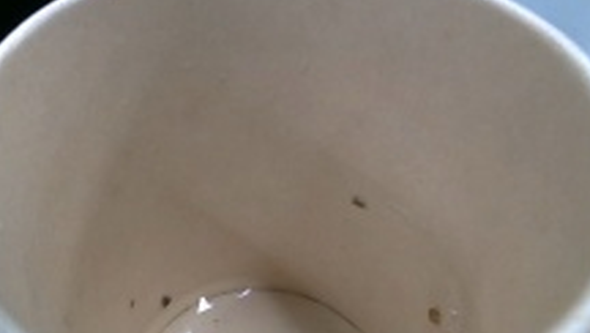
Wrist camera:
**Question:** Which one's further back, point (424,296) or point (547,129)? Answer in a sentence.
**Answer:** In terms of distance to the camera, between point (424,296) and point (547,129) the larger belongs to point (424,296).

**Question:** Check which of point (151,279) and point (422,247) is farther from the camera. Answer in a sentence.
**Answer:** Of the two, point (151,279) and point (422,247), the farther is point (151,279).

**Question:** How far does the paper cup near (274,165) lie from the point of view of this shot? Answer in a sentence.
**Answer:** The paper cup near (274,165) is at a depth of 0.136 m.

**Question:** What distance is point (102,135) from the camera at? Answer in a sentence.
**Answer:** Seen from the camera, point (102,135) lies at a depth of 0.098 m.

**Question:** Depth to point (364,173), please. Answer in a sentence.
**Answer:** The z-distance from the camera to point (364,173) is 0.126 m.

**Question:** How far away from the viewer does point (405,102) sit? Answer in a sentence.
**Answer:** The camera sees point (405,102) at a depth of 0.104 m.

